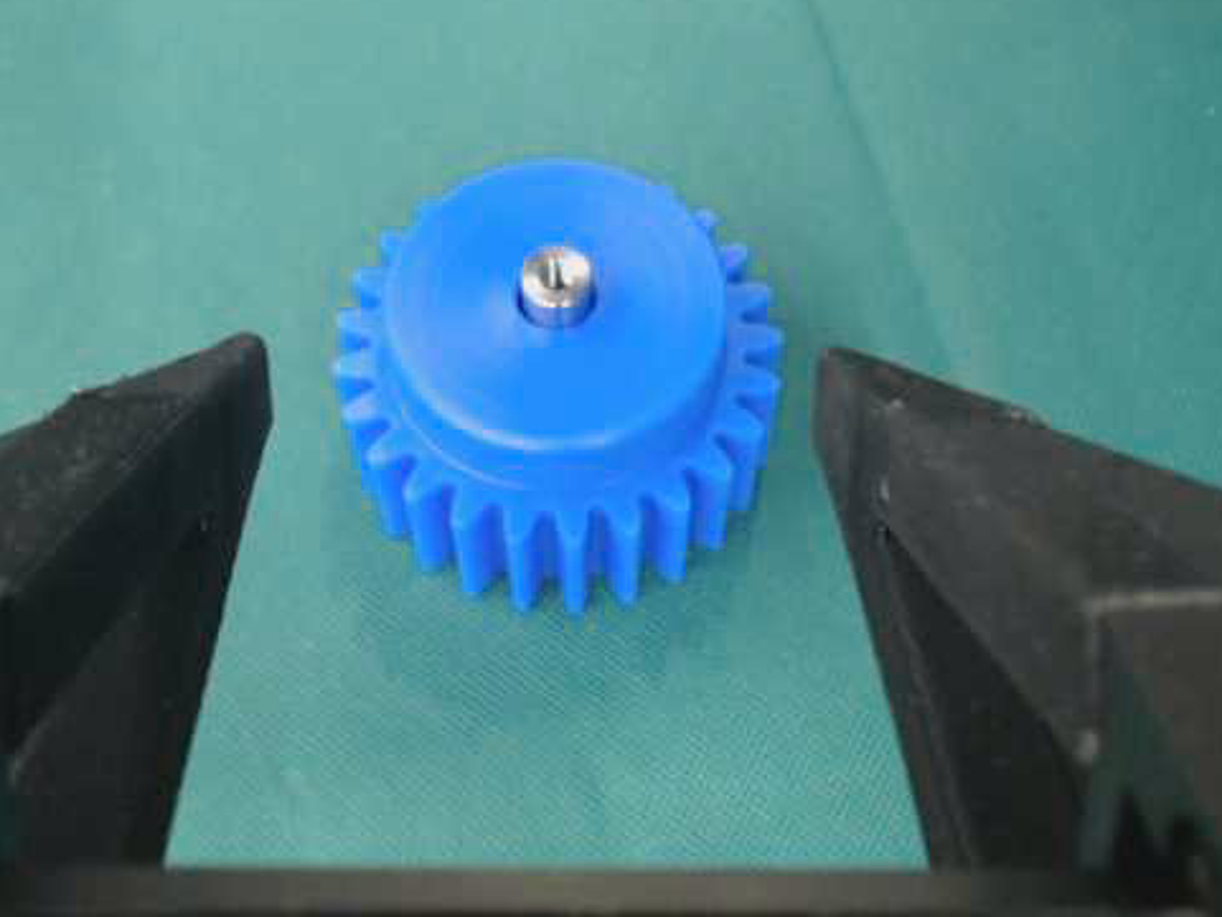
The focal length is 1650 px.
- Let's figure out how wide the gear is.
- 7.8 cm
